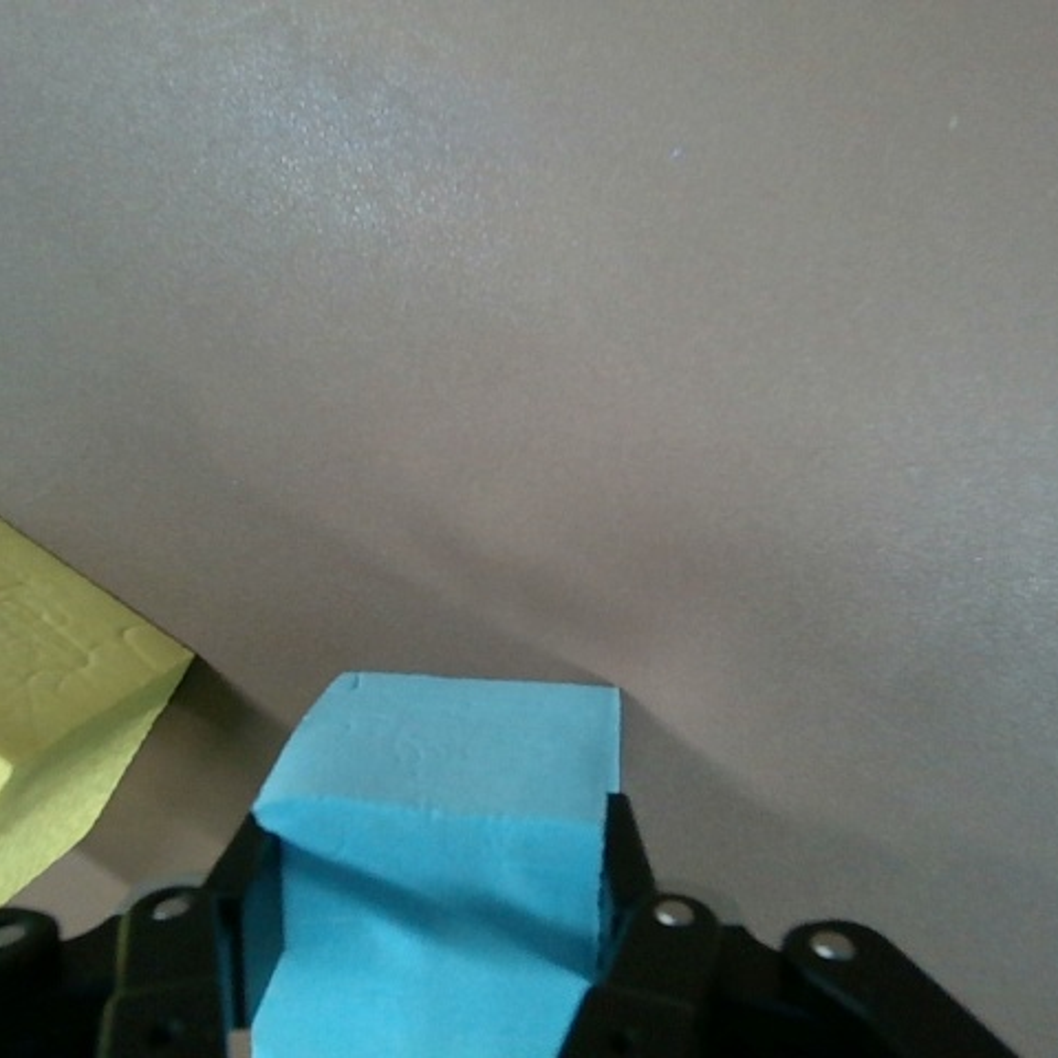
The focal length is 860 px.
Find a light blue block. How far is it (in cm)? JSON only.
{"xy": [435, 805], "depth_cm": 13.6}
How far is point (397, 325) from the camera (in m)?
0.17
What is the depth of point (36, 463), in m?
0.19
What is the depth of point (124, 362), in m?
0.18
